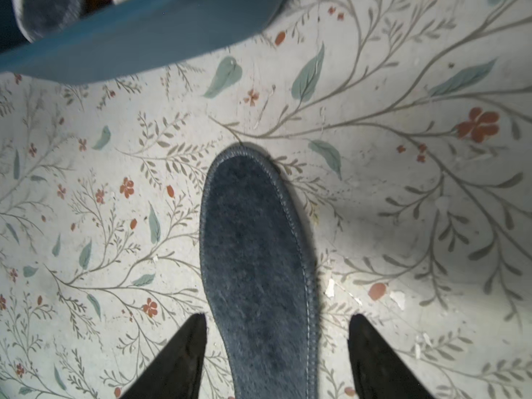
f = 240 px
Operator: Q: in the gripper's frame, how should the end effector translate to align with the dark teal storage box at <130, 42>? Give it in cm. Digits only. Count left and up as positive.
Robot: (7.9, 9.5)
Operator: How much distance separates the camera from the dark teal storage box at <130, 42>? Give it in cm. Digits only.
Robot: 12.8
